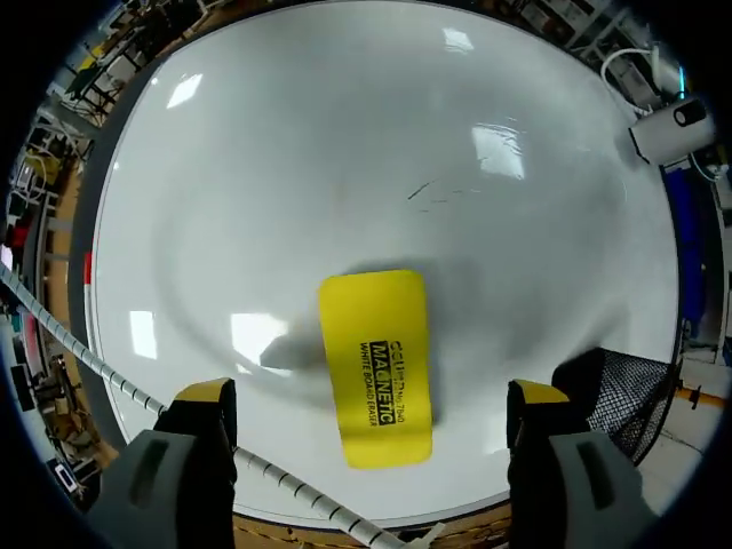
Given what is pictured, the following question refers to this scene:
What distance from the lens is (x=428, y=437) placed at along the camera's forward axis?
10.5cm

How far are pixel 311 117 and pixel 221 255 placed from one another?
11.2 cm

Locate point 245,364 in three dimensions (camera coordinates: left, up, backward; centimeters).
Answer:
(8.0, -5.3, -13.0)

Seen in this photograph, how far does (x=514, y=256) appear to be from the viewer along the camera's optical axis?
137 mm

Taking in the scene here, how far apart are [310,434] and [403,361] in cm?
8.6

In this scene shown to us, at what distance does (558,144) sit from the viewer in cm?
14.2

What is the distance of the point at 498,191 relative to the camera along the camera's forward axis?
0.138 m

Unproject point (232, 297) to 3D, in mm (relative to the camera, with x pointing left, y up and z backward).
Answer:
(86, -11, -132)

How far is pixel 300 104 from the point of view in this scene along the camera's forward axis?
13.7 cm

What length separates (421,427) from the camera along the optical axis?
0.344ft

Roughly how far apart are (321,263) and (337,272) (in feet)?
0.035

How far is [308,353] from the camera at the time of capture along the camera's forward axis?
0.434 ft

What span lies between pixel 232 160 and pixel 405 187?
12.2cm

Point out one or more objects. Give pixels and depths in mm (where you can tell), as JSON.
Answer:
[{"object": "eraser", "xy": [378, 366], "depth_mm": 106}, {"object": "basket", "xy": [618, 388]}]

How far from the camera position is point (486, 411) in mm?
134
